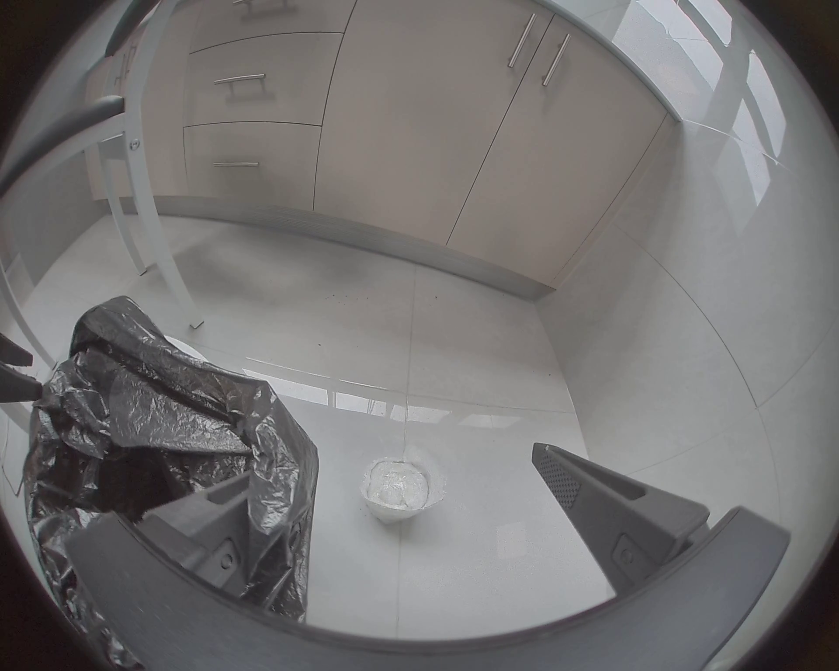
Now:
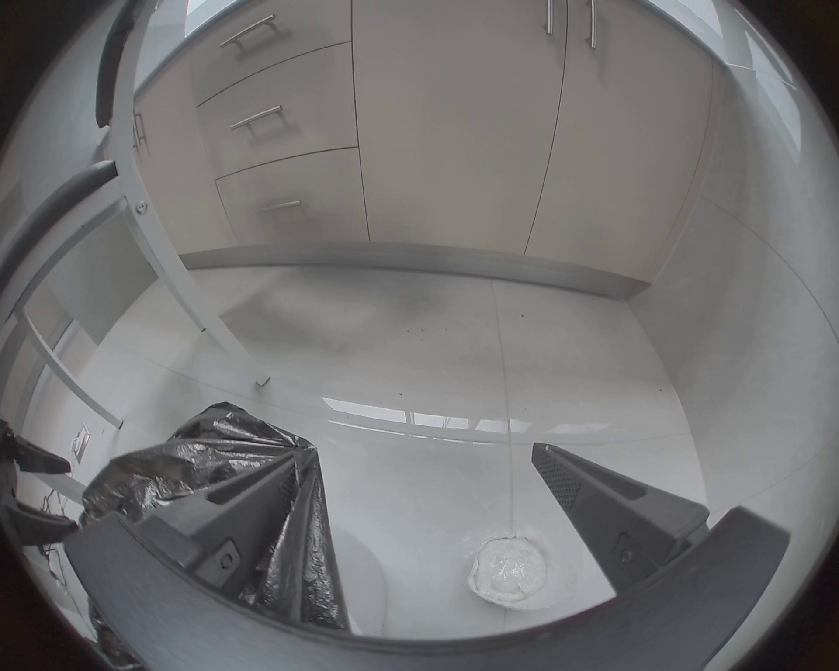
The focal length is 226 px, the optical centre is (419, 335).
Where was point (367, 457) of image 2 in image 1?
[284, 393]
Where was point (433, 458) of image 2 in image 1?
[341, 398]
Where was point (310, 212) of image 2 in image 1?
[265, 175]
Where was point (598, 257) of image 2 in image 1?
[509, 260]
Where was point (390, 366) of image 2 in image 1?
[313, 321]
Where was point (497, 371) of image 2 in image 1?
[404, 337]
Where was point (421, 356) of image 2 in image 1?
[342, 317]
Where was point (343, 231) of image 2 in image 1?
[291, 198]
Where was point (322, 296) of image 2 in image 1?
[261, 255]
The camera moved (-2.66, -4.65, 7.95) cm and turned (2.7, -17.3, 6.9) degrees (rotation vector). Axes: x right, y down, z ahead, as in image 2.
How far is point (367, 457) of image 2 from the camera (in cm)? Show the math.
Match in image 1: (284, 393)
Lens distortion: too large to triangulate
Depth ≈ 30.9 cm
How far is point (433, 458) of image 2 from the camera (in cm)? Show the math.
Match in image 1: (341, 398)
Lens distortion: too large to triangulate
Depth ≈ 31.1 cm
